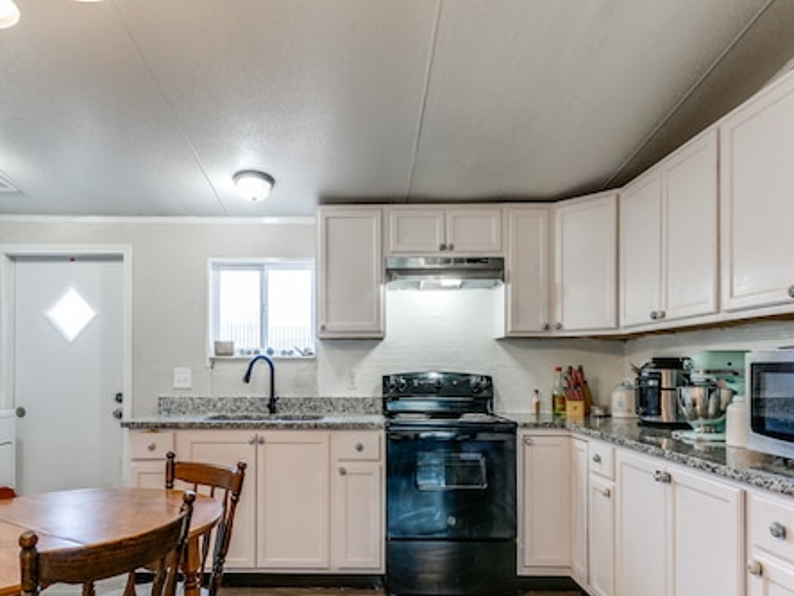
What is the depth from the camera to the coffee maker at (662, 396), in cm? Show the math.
Edge pixels: (662, 356), (662, 428)
Physical size parallel to the image plane ≈ 37.1 cm
Apparent size = 428 - 356 = 72 px
Focal length ≈ 520 px
Distance from the camera = focal length * physical size / apparent size = 520 * 37.1 / 72 = 267.9 cm
